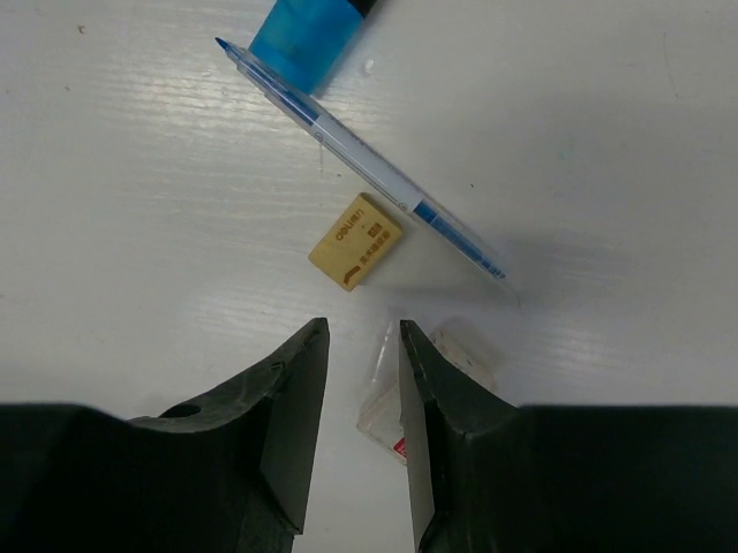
Q: How far into the scene is the tan eraser at 356,242, counting from the camera? Use m.
A: about 0.171 m
Q: Tell me the distance between the spot at 104,312 and the tan eraser at 356,242. Use m.
A: about 0.121 m
Q: Give me the depth of the spot at 224,198. Use m.
A: about 0.181 m
Q: How far away does the spot at 104,312 sit from the point where this was shot? Use m.
A: about 0.200 m
